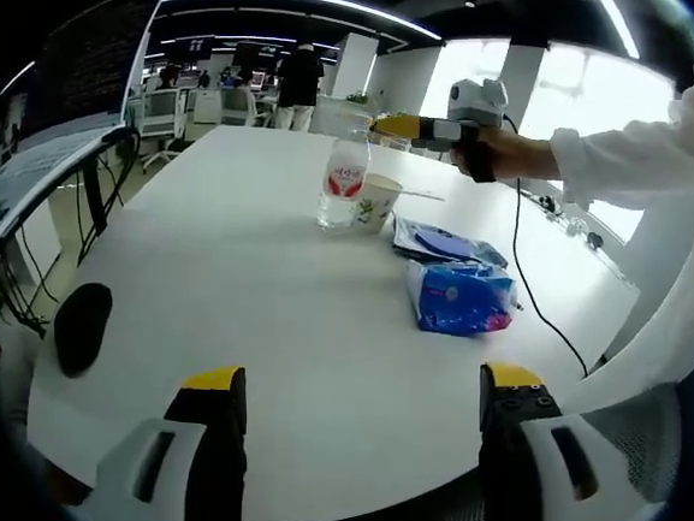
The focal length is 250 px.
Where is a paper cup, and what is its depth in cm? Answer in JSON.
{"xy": [380, 193], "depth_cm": 36.8}
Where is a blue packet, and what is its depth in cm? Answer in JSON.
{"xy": [463, 299], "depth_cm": 29.0}
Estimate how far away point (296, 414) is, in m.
0.16
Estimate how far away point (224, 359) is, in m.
0.18
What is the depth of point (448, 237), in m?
0.46
